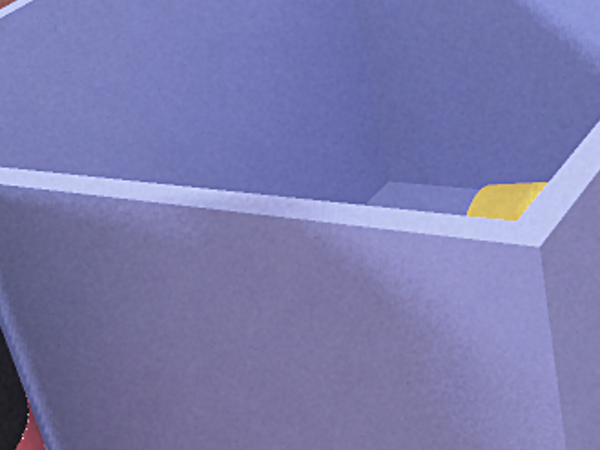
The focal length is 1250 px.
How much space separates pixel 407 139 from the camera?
2.545 feet

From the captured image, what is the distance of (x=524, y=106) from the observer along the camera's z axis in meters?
0.72

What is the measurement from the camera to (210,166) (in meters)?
0.64

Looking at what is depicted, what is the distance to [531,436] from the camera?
0.30 m

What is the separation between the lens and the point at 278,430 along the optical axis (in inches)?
13.72

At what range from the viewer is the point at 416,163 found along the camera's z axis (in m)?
0.78
